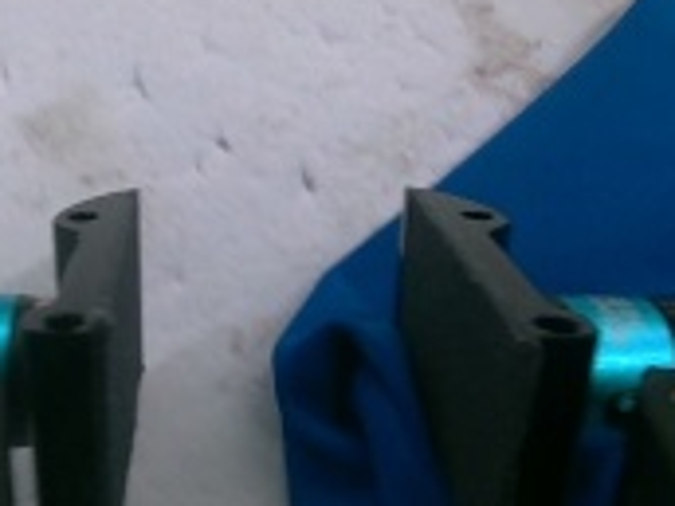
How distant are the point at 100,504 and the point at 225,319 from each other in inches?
1.65

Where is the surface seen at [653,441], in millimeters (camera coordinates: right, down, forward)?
(25, 15, 73)

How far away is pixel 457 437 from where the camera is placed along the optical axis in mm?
88

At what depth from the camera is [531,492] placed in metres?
0.078

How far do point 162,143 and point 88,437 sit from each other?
6.2cm

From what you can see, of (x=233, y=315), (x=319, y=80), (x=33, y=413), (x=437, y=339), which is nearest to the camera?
(x=33, y=413)

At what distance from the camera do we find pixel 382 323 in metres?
0.103

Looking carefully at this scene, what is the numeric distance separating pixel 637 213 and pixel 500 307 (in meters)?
0.052

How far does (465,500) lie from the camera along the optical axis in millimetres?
85

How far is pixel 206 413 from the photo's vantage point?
0.353ft

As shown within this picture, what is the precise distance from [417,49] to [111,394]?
91mm

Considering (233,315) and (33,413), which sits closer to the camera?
(33,413)

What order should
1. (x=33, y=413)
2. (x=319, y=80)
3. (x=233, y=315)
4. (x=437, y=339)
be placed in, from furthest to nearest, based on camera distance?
1. (x=319, y=80)
2. (x=233, y=315)
3. (x=437, y=339)
4. (x=33, y=413)

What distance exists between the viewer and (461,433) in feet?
0.286

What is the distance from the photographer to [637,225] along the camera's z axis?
4.87 inches

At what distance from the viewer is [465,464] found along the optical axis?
0.085 meters

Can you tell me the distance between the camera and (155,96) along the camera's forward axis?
0.421 feet

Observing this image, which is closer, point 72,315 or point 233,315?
point 72,315

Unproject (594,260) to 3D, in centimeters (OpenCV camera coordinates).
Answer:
(3.3, 0.1, 11.9)

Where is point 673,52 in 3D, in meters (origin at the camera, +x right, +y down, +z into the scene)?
(0.053, -0.032, 0.148)

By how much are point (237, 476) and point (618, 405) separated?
46 mm

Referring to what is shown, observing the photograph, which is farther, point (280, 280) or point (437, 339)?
point (280, 280)

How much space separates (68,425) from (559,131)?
0.289 feet
